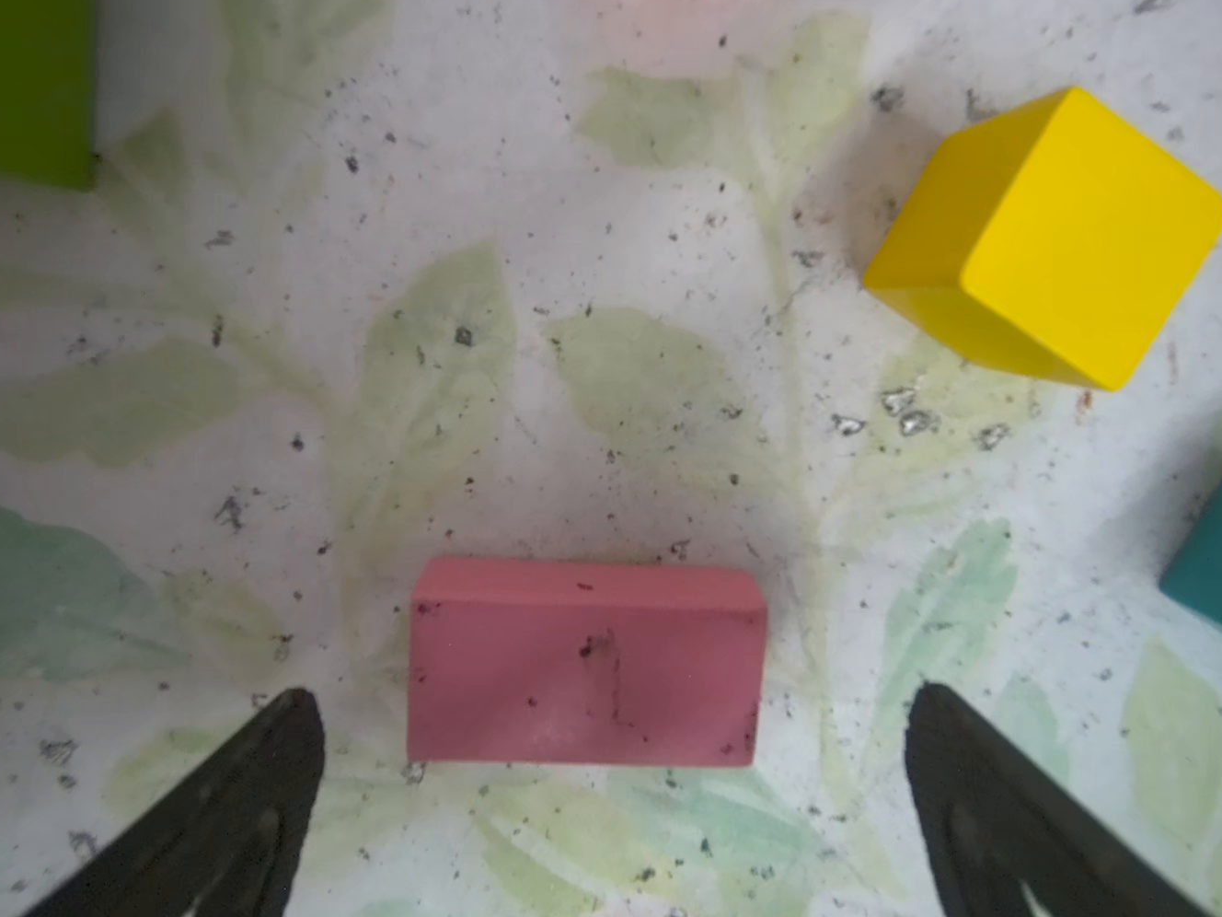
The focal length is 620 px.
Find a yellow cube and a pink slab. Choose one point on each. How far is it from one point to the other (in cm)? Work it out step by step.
Yellow cube: pixel (1054, 235), depth: about 8.5 cm
Pink slab: pixel (570, 660), depth: about 10.4 cm
Gap in the image plane: about 9.3 cm
Depth gap = 10.4 - 8.5 = 1.9 cm
Straight-line distance = sqrt(gap in the image plane^2 + depth gap^2) = sqrt(9.3^2 + 1.9^2) = 9.5 cm
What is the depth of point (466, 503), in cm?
11.6
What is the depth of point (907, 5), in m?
0.11
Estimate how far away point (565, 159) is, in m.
0.11
